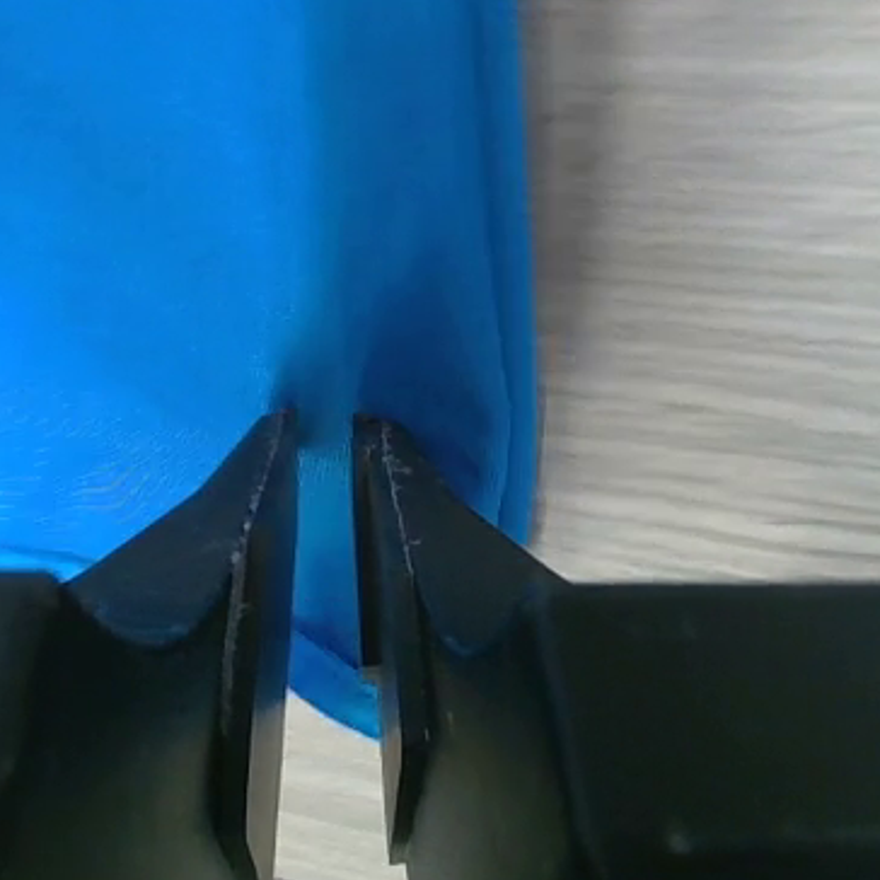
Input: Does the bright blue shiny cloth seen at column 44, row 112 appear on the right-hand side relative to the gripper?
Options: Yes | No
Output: No
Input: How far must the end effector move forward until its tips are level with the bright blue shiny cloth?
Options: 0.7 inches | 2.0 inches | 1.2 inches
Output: 1.2 inches
